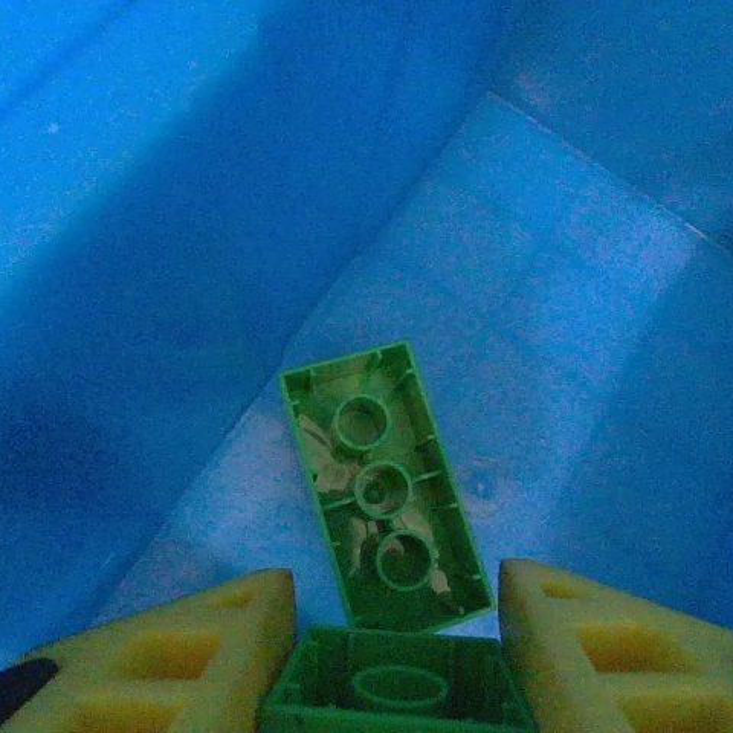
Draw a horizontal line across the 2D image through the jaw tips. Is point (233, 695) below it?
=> Yes.
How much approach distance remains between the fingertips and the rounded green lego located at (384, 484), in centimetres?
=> About 4.5 centimetres, forward only.
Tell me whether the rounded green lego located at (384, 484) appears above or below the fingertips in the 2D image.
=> The rounded green lego located at (384, 484) appears above the fingertips in the 2D image.
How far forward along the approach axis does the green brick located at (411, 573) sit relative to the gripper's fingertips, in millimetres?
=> About 32 millimetres, forward only.
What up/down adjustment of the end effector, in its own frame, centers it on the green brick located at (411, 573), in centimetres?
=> Shift 2.7 centimetres down.
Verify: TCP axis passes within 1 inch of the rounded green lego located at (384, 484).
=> yes
